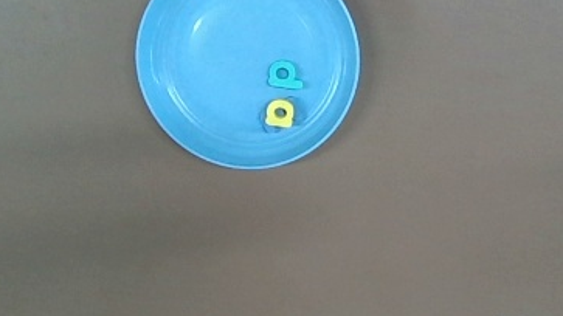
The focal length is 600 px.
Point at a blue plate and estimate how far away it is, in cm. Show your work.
Location: (242, 10)
Opposite edges: (137, 58), (359, 58)
Size in pixels = 359 - 137 = 222 px
Actual size ≈ 19.5 cm
Depth = focal length * actual size / size in pixels = 600 * 19.5 / 222 = 52.7 cm
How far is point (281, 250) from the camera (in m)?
0.584
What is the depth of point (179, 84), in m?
0.545
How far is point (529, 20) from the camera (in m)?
0.561
